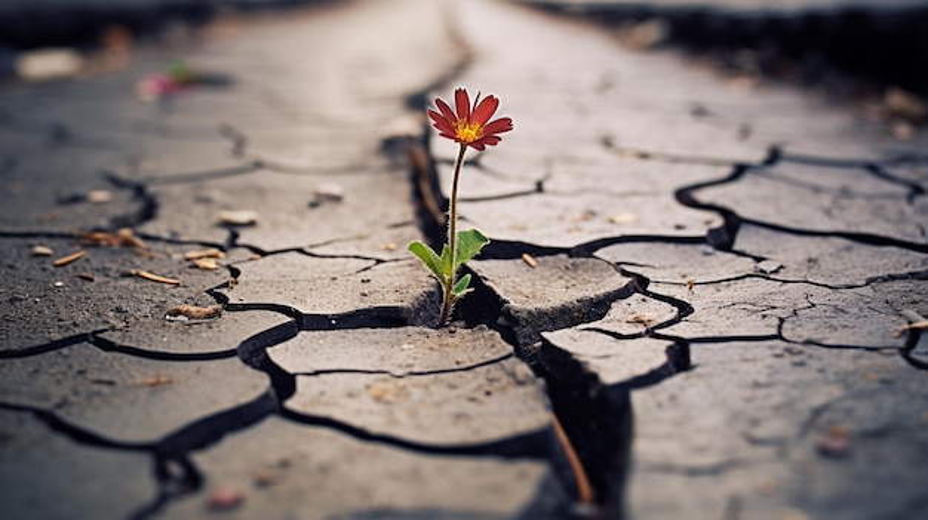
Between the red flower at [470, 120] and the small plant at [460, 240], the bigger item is the small plant.
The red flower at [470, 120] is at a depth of four hundred seventy-five millimetres.
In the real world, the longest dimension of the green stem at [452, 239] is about seventy-two millimetres.
